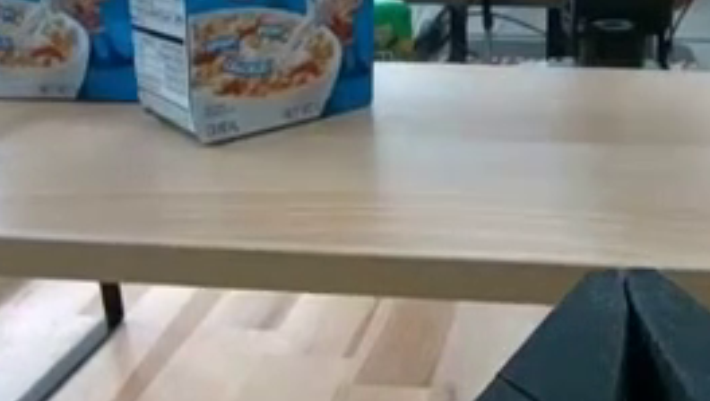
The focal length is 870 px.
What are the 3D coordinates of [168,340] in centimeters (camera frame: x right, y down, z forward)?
(-9.3, 7.2, 49.1)

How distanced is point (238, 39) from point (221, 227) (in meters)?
0.083

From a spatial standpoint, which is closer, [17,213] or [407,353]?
[17,213]

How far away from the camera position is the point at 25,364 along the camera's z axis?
0.482 m

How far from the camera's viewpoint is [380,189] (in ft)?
0.887

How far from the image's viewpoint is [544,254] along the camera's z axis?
0.220 metres

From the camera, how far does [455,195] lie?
26.2cm

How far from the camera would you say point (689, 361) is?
0.075m

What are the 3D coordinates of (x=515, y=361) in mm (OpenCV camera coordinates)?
(14, 14, 78)

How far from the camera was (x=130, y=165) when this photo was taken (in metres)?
0.305

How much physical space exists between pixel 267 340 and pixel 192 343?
0.126 feet

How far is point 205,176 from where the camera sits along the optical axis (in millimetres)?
290

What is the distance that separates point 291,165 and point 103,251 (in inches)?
2.69

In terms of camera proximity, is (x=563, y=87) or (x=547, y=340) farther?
(x=563, y=87)

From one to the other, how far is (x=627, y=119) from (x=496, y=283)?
0.128m

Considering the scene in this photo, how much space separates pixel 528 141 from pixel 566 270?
0.311 ft

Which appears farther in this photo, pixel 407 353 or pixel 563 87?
pixel 407 353

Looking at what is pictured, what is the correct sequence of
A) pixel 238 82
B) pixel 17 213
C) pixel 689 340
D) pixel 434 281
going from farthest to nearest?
pixel 238 82, pixel 17 213, pixel 434 281, pixel 689 340

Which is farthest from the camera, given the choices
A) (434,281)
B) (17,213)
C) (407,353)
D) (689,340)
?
(407,353)

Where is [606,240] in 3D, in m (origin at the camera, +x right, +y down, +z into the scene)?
(0.067, 0.011, 0.226)

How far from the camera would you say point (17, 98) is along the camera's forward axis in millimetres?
381

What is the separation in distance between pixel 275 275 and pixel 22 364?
288mm

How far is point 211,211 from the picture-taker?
0.865 ft
